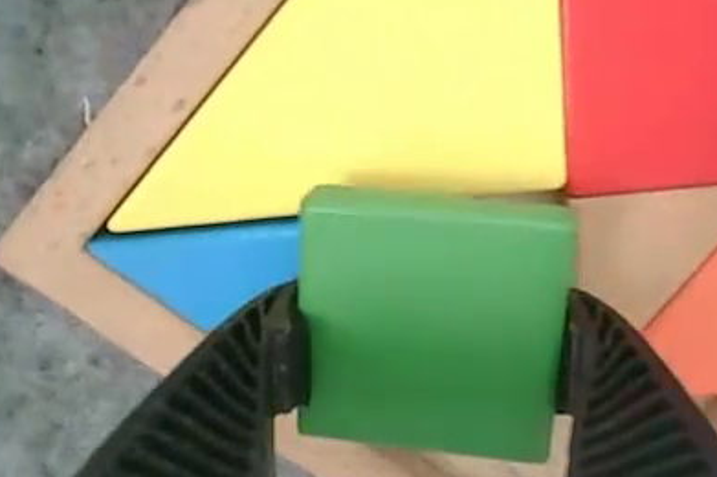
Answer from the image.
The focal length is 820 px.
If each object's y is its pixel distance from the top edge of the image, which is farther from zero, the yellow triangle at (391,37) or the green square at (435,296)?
The green square
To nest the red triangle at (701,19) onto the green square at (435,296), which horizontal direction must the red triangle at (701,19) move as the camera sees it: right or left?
Left
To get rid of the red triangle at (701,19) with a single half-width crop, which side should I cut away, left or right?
Right
